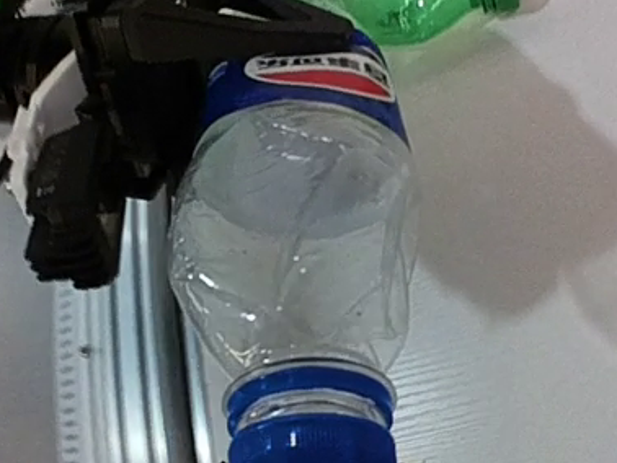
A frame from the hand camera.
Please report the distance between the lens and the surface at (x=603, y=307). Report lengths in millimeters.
216 mm
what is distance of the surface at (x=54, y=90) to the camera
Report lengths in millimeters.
184 mm
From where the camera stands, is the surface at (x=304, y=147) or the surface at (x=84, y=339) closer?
the surface at (x=304, y=147)
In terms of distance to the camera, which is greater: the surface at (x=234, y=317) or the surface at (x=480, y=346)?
the surface at (x=480, y=346)
